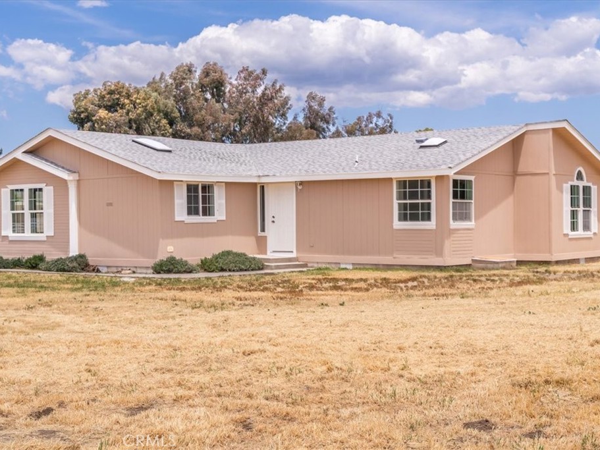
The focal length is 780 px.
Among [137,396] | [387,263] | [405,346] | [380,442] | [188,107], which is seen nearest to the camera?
[380,442]

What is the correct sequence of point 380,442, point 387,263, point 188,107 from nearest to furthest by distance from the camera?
1. point 380,442
2. point 387,263
3. point 188,107

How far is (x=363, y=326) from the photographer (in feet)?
38.5

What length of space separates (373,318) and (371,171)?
1053cm

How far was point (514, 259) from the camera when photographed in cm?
2402

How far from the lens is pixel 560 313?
12.4 m

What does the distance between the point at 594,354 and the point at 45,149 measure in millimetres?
19955

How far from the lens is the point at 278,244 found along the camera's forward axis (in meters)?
24.6

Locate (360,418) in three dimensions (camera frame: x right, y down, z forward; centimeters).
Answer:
(55, 175, 711)

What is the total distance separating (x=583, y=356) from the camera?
9172 millimetres

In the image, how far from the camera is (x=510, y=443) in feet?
20.9

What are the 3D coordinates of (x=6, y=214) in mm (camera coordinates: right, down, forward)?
(-9661, -347, 25760)

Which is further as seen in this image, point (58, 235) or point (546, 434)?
point (58, 235)

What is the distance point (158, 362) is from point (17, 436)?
2.90 m

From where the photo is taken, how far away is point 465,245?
22582 millimetres

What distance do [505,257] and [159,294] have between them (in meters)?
11.7

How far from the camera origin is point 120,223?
2285 cm

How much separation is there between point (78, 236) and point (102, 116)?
29566 mm

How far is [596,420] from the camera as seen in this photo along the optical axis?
685cm

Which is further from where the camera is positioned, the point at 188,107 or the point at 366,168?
the point at 188,107

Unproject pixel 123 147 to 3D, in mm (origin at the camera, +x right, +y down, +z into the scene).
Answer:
(-5428, -2390, 24056)

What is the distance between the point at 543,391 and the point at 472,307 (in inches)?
228

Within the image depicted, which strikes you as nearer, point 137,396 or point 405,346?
point 137,396
